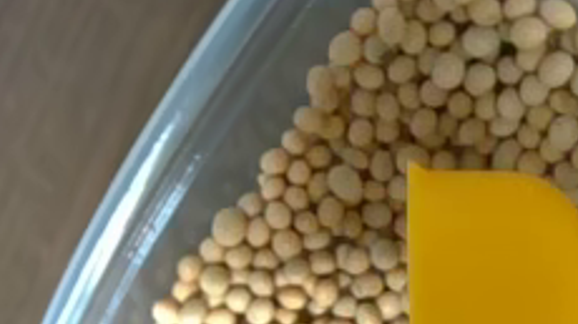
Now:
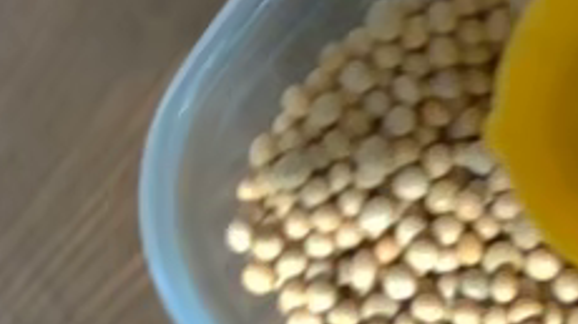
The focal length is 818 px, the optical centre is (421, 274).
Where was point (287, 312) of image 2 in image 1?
out of view
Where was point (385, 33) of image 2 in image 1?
[231, 239]
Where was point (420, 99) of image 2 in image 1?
[274, 289]
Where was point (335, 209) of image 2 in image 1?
out of view
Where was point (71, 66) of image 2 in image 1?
out of view
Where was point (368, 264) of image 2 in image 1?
out of view
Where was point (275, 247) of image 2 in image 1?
out of view
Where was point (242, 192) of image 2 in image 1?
out of view
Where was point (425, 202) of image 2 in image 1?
out of view
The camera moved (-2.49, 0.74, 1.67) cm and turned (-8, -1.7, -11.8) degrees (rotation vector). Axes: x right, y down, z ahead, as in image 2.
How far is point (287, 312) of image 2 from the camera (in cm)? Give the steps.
Same point in image 1: out of view, so can't triangulate
Estimated depth ≈ 17.2 cm
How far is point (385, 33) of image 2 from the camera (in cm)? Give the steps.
Same point in image 1: (231, 239)
Lens distortion: small
With the camera's turn undone = (231, 239) rotated by (8, 1.7, 11.8) degrees = (276, 88)
Shift in x = 276 - 385 = -109 px
Pixels from centre = 276 - 421 = -145 px
Depth = (focal length · move right - pixels from centre · move ahead) / shift = (818 · (-2.49) - (-145) · 1.67) / (-109) = (-2036.82 - (-242.15)) / (-109) = -1794.67 / (-109) = 16.5 cm
